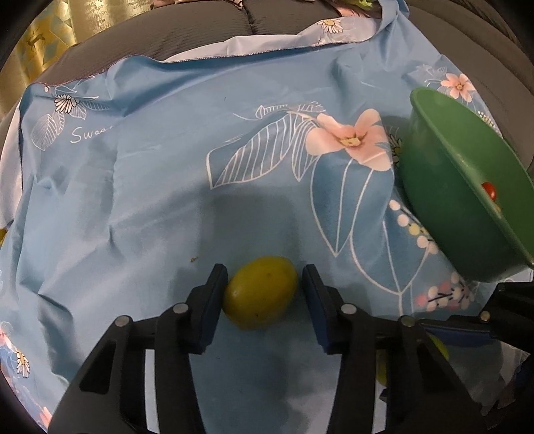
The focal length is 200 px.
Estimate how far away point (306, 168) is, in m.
0.15
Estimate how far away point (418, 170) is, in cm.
11.2
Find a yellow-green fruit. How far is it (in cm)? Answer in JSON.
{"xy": [262, 289], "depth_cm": 9.2}
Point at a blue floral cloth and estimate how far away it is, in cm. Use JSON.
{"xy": [156, 172], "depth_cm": 15.3}
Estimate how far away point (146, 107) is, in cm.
26.1
